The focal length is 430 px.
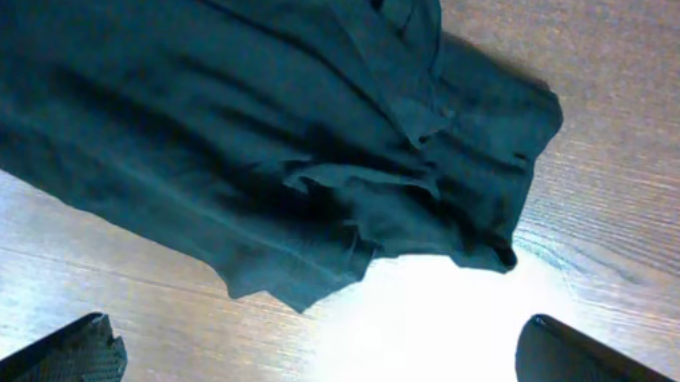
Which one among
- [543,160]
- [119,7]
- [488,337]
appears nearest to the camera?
[119,7]

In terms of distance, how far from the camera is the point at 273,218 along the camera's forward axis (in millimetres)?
271

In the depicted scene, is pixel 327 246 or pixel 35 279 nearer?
pixel 327 246

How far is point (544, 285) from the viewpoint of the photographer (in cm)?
29.8

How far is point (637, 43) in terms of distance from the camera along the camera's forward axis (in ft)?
0.865

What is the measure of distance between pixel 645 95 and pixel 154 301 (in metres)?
0.346

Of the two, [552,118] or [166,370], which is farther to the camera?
[166,370]

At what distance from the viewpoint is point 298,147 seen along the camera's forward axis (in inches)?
10.69

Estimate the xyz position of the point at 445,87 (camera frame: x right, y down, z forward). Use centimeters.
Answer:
(6.4, -6.3, 26.4)

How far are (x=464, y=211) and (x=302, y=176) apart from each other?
0.106 m

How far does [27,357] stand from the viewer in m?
0.069

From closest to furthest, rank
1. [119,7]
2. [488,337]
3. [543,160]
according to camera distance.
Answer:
[119,7] < [543,160] < [488,337]

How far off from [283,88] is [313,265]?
0.370ft

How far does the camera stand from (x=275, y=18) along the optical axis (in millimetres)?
257

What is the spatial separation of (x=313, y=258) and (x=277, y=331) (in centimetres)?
7.1

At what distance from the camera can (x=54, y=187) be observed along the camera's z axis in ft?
0.904

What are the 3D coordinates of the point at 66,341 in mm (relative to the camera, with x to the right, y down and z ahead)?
(-50, 27, 76)

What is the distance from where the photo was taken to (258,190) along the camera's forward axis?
274 millimetres

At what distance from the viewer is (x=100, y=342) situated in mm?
88

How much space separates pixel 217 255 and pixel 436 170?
15.4 cm

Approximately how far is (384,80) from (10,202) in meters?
0.264

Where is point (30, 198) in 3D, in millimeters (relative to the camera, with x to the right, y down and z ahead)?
(-211, 5, 282)
